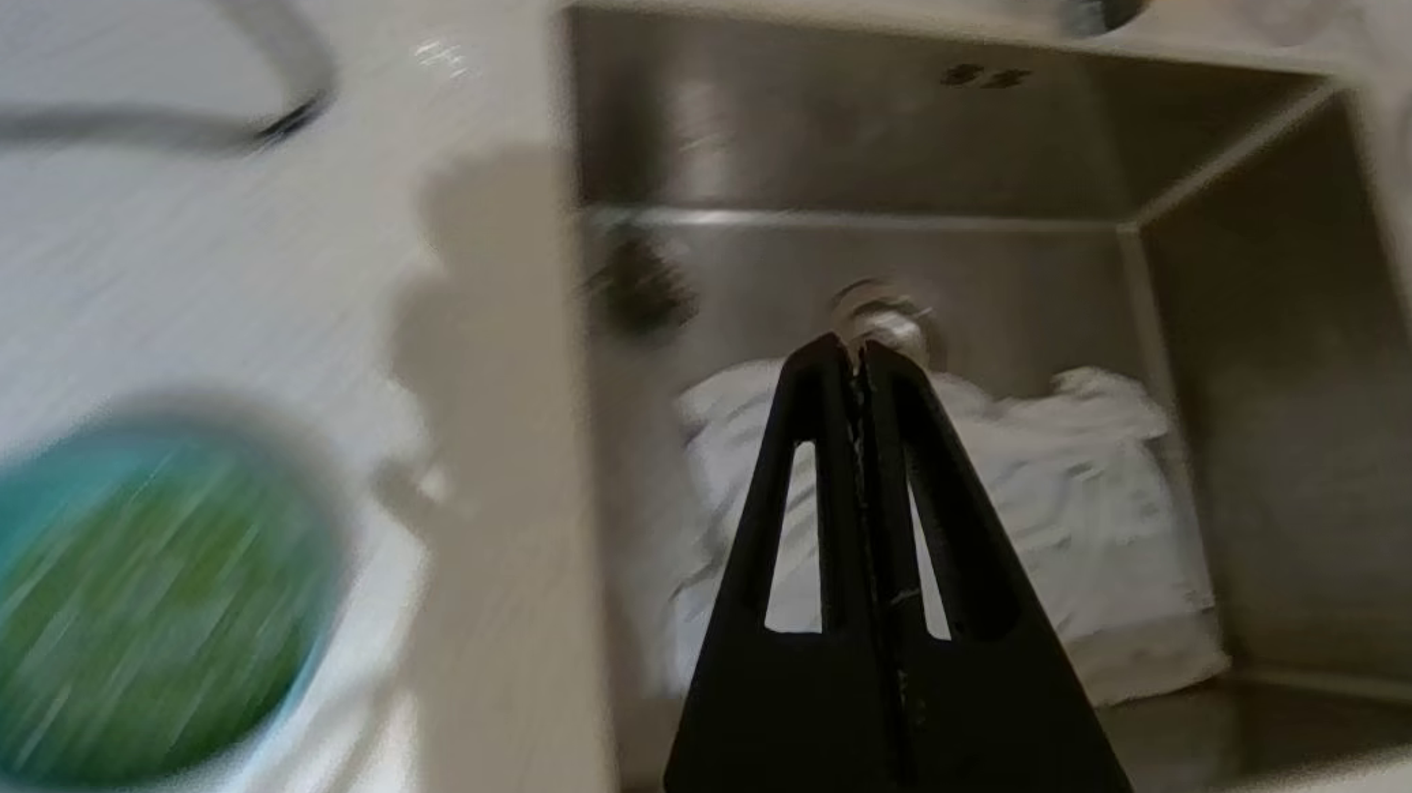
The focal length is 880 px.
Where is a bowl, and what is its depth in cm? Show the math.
Pixel: (100, 601)
Endpoints: (45, 446), (182, 769)
Size in the image = √((182 − 45)² + (769 − 446)²) = 351 px
Physical size ≈ 12.5 cm
Depth = focal length × physical size / size in the image = 880 × 12.5 / 351 = 31.3 cm
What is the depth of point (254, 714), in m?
0.301
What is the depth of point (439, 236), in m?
0.371
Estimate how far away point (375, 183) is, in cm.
36.8
